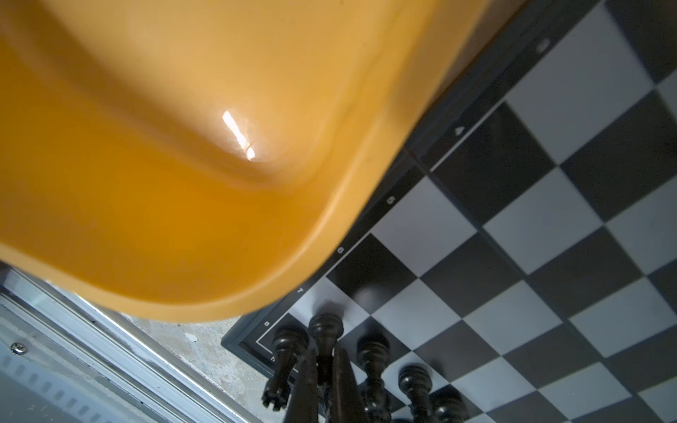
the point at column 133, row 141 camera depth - 10.2 cm
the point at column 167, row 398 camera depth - 18.4 cm
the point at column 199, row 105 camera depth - 9.9 cm
